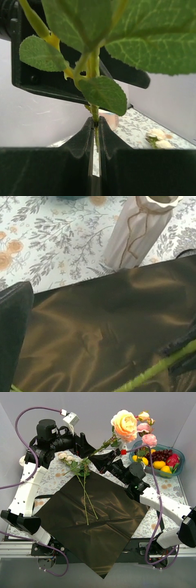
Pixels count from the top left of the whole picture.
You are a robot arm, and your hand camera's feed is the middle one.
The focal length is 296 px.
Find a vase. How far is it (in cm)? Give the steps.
Location: (141, 224)
Opposite edges: (121, 211), (161, 232)
Apparent span = sqrt((161 - 121)**2 + (232 - 211)**2) = 45 px
Actual span ~ 7.5 cm
Depth = focal length * actual span / apparent span = 296 * 7.5 / 45 = 49.3 cm
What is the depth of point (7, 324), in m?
0.119
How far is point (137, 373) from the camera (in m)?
0.540
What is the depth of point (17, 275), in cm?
57.1
